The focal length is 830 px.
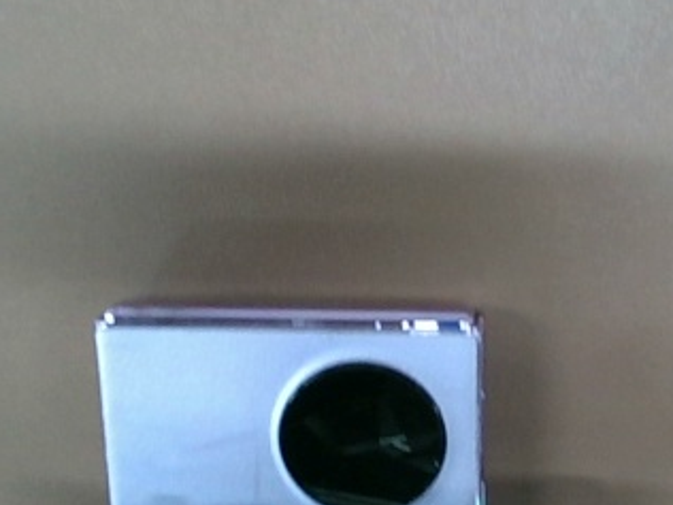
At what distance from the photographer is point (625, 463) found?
16.5 cm

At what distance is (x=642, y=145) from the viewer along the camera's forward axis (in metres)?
0.151

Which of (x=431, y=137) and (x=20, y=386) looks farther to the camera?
(x=20, y=386)

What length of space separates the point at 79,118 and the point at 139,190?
0.018m

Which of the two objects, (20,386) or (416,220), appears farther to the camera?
(20,386)

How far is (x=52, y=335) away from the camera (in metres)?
0.179

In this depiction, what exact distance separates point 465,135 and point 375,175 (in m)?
0.019

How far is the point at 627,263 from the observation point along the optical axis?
15.6 centimetres

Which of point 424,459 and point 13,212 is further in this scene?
point 13,212

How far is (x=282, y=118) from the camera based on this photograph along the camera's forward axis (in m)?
0.161

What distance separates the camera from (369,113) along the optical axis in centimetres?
15.8

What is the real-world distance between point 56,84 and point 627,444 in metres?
0.134

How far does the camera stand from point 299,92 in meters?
0.160

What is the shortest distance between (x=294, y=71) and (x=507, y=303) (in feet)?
0.201

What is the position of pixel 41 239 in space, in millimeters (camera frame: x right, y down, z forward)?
(-59, -3, 175)

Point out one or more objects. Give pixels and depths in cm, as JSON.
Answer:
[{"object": "lilac-white phone", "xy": [194, 444], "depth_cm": 16.2}]

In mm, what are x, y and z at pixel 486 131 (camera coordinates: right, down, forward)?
(29, -23, 155)

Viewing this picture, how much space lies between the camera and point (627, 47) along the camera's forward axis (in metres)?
0.147
